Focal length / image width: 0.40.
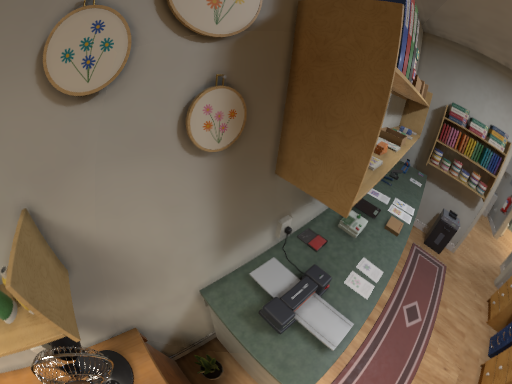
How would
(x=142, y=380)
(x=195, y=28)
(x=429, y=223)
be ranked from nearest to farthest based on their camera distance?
(x=195, y=28) → (x=142, y=380) → (x=429, y=223)

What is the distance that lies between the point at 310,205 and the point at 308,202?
50 mm

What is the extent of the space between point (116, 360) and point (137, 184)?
69.8cm

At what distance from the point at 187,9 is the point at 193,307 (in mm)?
1061

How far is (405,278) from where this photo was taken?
5.609 feet

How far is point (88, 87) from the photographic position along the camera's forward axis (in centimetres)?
22.9

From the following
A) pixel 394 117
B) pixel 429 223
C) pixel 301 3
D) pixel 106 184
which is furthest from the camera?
pixel 429 223

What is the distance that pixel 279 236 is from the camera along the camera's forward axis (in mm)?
960

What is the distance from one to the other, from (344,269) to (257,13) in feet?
3.561

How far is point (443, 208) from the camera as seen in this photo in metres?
2.047

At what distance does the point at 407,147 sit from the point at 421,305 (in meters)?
1.633

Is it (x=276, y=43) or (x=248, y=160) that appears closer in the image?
(x=276, y=43)

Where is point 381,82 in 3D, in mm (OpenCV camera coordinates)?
(281, -245, 355)

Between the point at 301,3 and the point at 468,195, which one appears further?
the point at 468,195

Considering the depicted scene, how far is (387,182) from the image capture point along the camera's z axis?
1760 millimetres

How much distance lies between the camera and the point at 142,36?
255 mm

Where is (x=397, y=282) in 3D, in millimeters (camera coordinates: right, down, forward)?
(1505, 963, 1676)

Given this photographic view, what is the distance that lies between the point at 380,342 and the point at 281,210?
1525mm

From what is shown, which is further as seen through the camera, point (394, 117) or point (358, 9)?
point (394, 117)

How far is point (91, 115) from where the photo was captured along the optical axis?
0.883ft

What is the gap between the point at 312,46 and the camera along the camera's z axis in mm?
443

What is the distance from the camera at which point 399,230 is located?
114.8 centimetres

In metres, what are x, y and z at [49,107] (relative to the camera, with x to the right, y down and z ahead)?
(-0.353, -0.145, 0.201)
